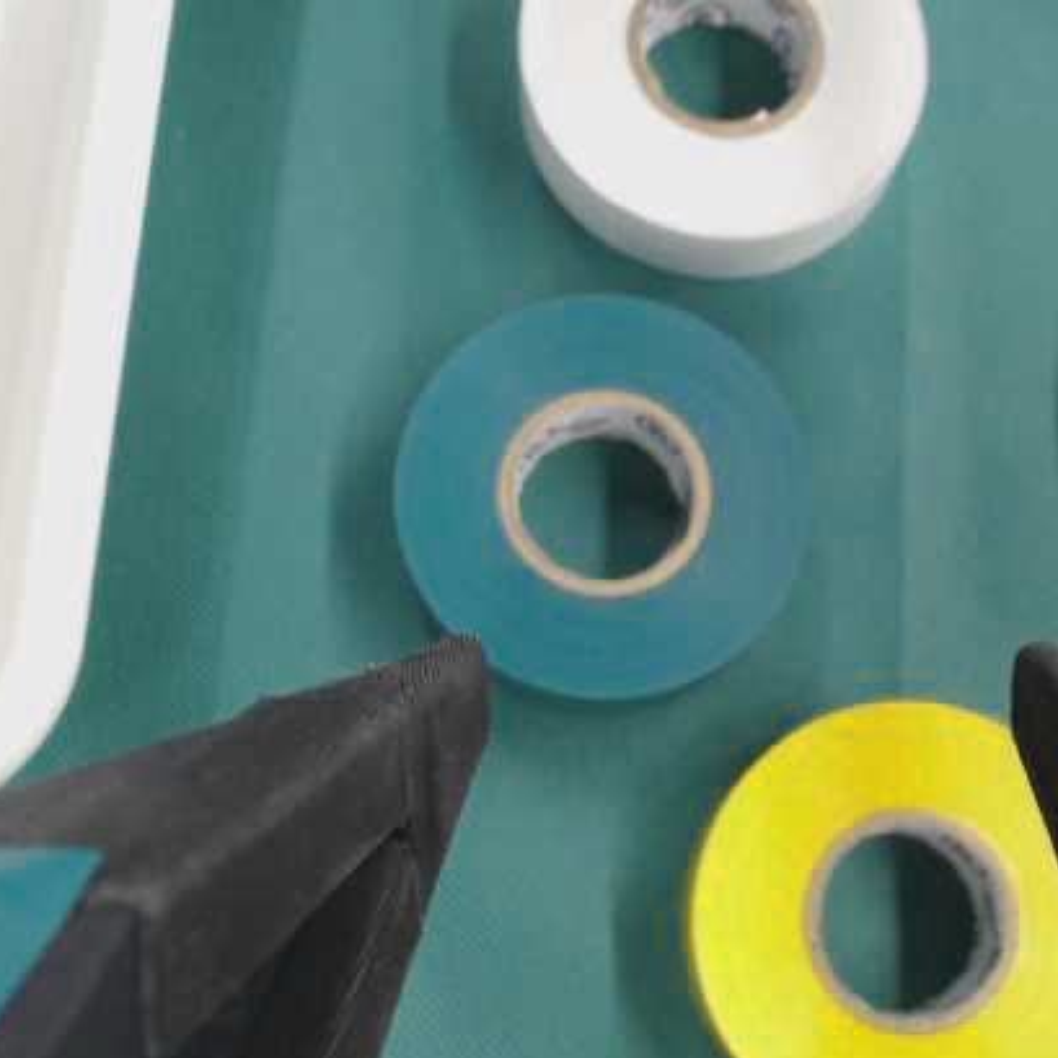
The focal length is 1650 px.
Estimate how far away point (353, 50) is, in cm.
31.3
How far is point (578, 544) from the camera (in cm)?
29.9
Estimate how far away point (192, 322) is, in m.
0.298
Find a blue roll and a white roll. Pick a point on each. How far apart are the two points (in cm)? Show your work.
Blue roll: at (578, 368), depth ≈ 28.9 cm
White roll: at (725, 200), depth ≈ 29.7 cm
Gap across the image ≈ 4.1 cm
Depth gap = 29.7 - 28.9 = 0.8 cm
Total distance = sqrt(gap across the image^2 + depth gap^2) = sqrt(4.1^2 + 0.8^2) = 4.2 cm
